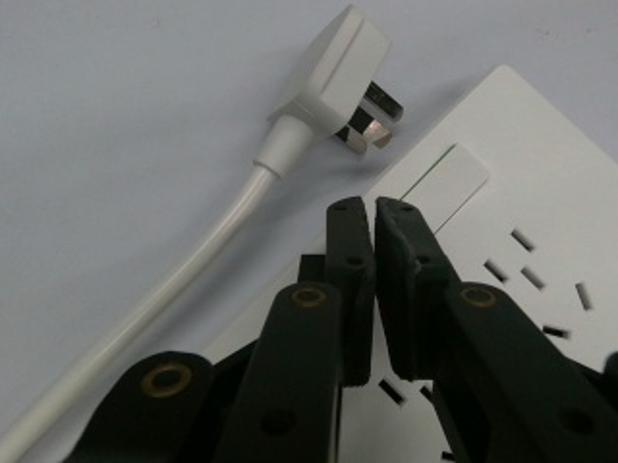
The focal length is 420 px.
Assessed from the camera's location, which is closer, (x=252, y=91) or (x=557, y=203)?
(x=557, y=203)

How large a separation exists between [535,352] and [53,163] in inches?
5.92

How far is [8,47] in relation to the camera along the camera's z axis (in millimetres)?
152

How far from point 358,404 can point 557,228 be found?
0.077 metres

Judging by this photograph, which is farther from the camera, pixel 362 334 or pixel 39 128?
pixel 39 128

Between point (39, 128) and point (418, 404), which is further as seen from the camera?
point (39, 128)

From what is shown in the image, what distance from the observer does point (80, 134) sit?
14.7 cm

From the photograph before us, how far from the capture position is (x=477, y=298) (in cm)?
7.2

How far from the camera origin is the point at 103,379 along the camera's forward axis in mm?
131

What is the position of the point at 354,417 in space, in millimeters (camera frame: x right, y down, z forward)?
(12, 48, 106)

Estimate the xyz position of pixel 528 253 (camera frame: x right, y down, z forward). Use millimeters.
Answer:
(63, 6, 116)

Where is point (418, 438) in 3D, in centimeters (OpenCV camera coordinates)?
(2.8, 5.3, 10.5)

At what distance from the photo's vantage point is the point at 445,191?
0.392 ft

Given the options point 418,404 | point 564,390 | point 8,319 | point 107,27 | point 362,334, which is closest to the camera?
point 564,390

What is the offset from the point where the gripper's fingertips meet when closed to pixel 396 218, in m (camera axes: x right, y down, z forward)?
(0.001, -0.005, -0.020)

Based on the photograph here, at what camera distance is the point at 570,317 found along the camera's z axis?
0.113 m

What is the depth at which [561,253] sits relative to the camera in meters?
0.117

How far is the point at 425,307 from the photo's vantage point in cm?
7.6

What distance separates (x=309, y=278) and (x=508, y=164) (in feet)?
0.251

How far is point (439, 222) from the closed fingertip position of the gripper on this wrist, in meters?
0.020

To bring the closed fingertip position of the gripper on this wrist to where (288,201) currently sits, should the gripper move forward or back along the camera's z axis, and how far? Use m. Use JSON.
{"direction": "forward", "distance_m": 0.034}

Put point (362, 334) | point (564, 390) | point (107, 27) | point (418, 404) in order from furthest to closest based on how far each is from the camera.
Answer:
point (107, 27) → point (418, 404) → point (362, 334) → point (564, 390)

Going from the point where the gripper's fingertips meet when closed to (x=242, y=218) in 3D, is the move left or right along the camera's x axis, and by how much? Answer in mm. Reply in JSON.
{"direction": "left", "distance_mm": 38}

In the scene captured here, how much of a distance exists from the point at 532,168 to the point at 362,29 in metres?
0.065

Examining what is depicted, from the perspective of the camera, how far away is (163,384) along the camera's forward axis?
6.1 cm

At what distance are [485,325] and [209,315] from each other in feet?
0.307
